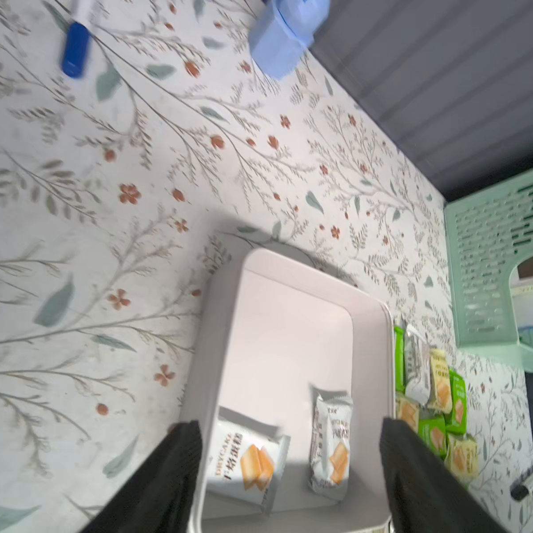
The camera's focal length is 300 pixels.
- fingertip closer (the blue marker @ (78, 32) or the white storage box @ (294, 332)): the white storage box
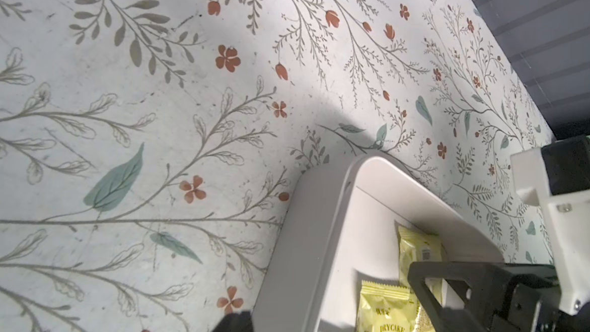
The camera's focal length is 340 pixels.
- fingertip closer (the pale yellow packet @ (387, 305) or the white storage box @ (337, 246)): the white storage box
